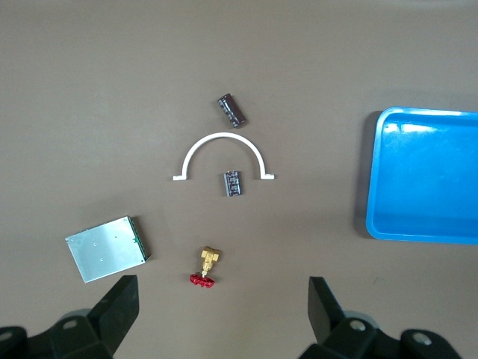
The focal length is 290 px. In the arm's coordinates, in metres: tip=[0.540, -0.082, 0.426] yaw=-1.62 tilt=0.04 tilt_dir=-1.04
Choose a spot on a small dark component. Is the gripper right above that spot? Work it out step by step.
Small dark component: pixel (226, 101)
Spot straight below the gripper: (230, 198)
Offset right in the image ≈ -0.004 m
Offset up in the image ≈ 0.190 m
Image right, in the arm's axes = (cos(yaw), sin(yaw)) = (cos(-1.62), sin(-1.62)) = (-0.049, -0.999)
Image up, in the arm's axes = (-sin(yaw), cos(yaw)) = (0.999, -0.049)
Move = offset right * image right + offset up * image up = -0.004 * (-0.049, -0.999) + 0.190 * (0.999, -0.049) = (0.190, -0.005) m
Goal = tip + move = (0.540, -0.082) + (0.190, -0.005) = (0.730, -0.087) m
Length of the move = sqrt(0.190^2 + (-0.005)^2) = 0.190 m
Lined up (within 0.02 m)? 0.190 >= 0.02, so no
